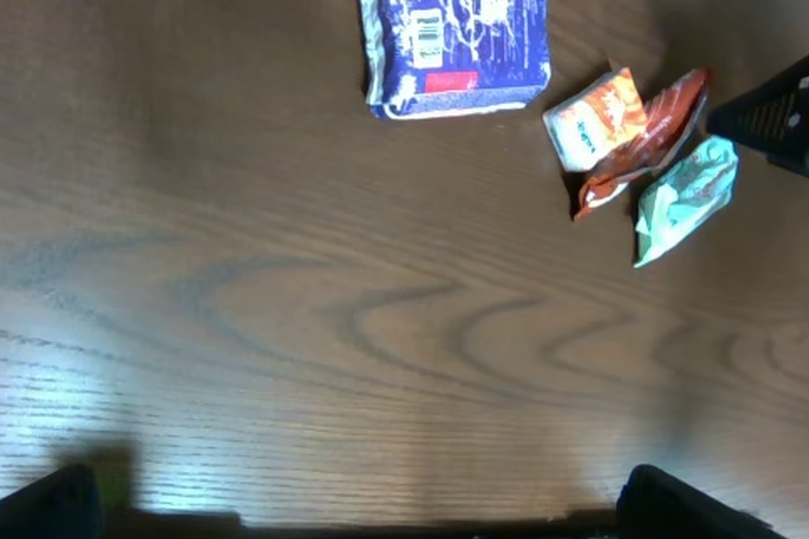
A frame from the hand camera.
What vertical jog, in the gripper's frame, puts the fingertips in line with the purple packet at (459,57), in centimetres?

6.0 centimetres up

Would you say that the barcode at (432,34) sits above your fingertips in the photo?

yes

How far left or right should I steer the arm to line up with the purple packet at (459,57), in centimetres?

6.6 centimetres right

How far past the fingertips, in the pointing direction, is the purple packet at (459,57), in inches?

12.3 inches

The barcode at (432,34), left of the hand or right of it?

right

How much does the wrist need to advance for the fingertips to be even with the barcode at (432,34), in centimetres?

30.8 centimetres

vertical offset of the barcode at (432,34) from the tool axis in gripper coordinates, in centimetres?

7.4 centimetres up

